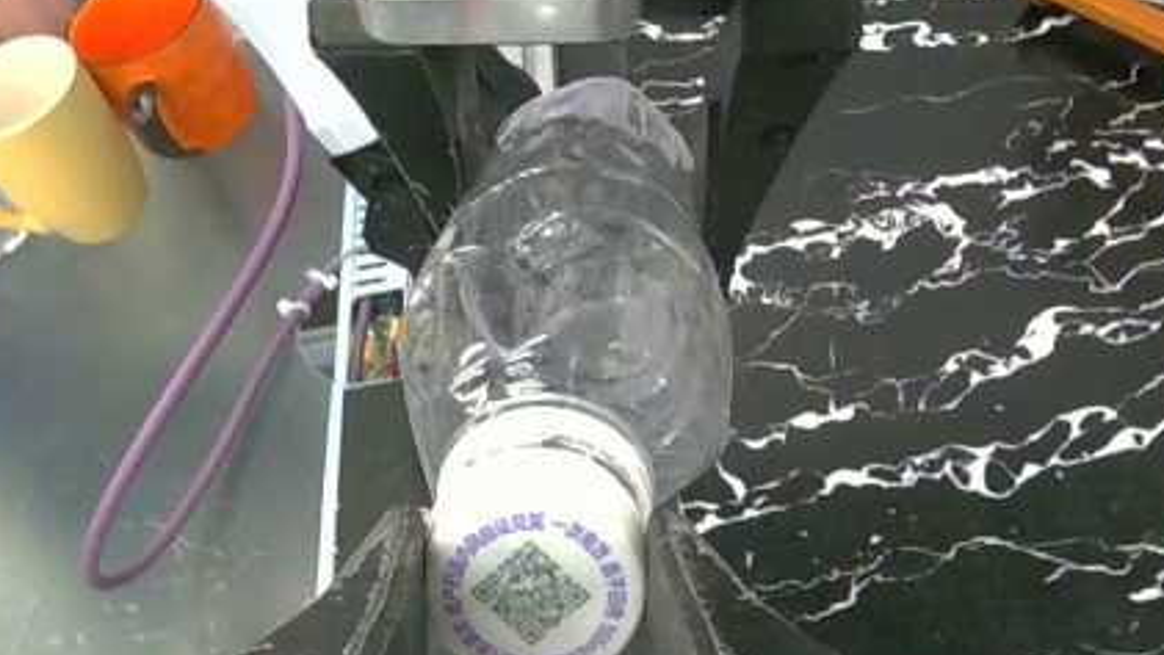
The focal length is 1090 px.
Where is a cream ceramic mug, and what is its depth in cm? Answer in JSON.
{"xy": [29, 117], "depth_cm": 59.1}
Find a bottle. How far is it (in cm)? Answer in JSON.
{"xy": [570, 335], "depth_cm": 17.1}
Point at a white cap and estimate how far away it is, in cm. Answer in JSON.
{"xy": [546, 487], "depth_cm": 13.3}
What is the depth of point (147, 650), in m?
0.51
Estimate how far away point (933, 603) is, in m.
0.45
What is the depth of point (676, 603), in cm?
11.0
